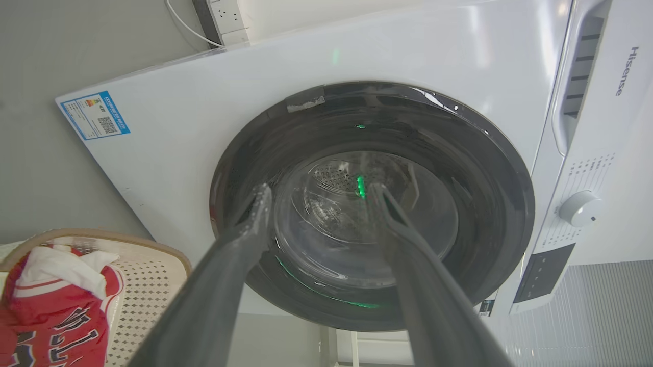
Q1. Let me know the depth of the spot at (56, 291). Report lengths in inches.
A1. approximately 12.7in

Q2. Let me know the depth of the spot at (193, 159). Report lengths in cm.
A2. approximately 41.7cm

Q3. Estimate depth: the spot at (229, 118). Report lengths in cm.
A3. approximately 36.6cm

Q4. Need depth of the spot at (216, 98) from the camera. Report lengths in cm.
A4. approximately 35.4cm

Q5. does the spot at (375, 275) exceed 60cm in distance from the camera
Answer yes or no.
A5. no

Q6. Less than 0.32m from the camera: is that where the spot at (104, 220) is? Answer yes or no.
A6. no

